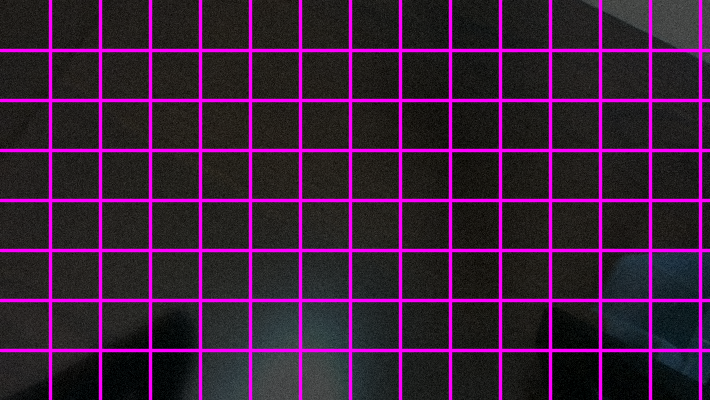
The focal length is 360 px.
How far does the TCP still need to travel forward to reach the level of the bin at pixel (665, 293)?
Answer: 19.2 cm
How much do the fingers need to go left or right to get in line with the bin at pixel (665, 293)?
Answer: 29.0 cm to the right
